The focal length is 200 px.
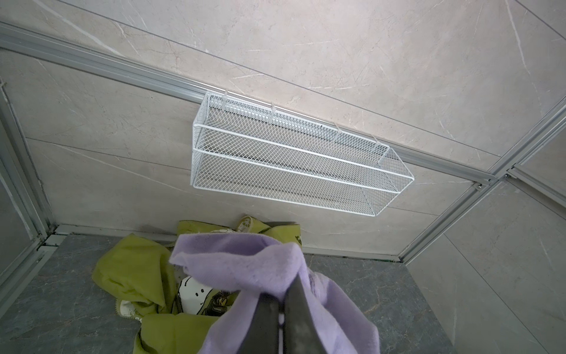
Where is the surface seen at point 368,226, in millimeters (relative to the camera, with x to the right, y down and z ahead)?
(308, 192, 708)

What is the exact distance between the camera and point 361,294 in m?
0.640

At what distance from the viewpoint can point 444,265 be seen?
72.2 centimetres

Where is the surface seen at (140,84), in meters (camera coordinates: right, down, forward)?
(-0.253, -0.140, 0.351)

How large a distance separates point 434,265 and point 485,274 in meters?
0.152

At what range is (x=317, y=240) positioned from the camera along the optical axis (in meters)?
0.710

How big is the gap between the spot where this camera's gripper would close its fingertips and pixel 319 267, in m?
0.641

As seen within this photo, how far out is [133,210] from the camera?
1.746 feet

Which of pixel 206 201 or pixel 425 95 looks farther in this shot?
pixel 206 201

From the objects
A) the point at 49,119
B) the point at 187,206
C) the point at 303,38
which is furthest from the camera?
the point at 187,206

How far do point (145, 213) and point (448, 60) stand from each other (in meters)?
0.800

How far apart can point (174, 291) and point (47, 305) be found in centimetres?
24.0

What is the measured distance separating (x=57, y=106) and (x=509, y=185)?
1.136 meters

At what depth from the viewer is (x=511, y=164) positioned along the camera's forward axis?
1.921ft

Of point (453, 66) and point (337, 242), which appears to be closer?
point (453, 66)

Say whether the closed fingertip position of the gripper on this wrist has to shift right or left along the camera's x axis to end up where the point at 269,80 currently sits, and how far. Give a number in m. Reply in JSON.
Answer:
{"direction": "left", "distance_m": 0.024}

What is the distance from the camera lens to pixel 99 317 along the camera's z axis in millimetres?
402

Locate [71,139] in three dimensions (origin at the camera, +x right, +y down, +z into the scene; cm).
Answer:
(-43.7, -5.6, 40.9)

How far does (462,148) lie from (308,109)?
18.57 inches

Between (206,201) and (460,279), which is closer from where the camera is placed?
(206,201)

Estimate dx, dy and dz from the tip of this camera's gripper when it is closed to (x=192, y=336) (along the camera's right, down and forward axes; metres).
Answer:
(-0.141, 0.194, 0.215)

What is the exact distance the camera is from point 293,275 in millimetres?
79

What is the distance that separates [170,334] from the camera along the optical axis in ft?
1.009

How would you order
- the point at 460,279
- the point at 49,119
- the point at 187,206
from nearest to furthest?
the point at 49,119, the point at 187,206, the point at 460,279

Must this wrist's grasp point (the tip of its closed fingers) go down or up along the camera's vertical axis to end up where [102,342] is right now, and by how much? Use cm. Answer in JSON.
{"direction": "down", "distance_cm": 26.0}

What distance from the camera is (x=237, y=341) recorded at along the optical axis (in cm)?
7.9

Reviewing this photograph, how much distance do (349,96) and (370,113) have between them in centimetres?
7.1
